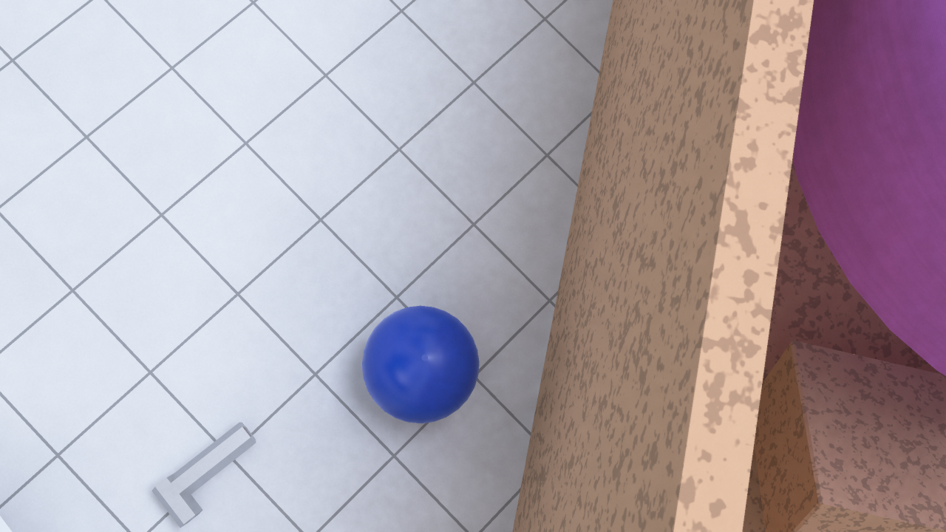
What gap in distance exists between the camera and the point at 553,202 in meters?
0.362

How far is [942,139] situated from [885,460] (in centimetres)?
12.9

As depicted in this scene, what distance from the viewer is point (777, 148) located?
0.624ft

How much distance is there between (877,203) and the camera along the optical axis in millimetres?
239

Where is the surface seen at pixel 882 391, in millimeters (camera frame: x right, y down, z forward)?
(138, 42, 318)

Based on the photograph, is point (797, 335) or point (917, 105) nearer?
point (917, 105)

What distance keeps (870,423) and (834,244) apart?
0.247 feet

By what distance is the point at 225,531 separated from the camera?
12.71 inches

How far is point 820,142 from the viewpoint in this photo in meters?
0.257

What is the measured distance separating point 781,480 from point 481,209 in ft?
0.466

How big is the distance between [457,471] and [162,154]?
6.21 inches

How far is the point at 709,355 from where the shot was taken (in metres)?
0.179

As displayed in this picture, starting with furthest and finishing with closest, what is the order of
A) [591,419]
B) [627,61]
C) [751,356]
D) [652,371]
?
[627,61], [591,419], [652,371], [751,356]

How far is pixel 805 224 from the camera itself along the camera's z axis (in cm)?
36.9

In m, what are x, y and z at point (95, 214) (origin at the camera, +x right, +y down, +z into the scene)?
(-0.135, -0.018, 0.340)

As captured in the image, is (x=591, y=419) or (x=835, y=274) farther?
(x=835, y=274)

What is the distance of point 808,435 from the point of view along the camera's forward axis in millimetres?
298
